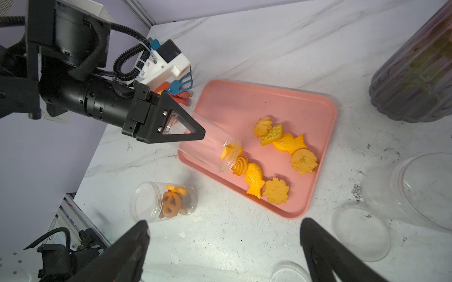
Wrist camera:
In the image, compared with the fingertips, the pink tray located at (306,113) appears higher.
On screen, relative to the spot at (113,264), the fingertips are higher.
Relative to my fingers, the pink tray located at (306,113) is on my right.
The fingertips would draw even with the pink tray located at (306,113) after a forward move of 236 mm.
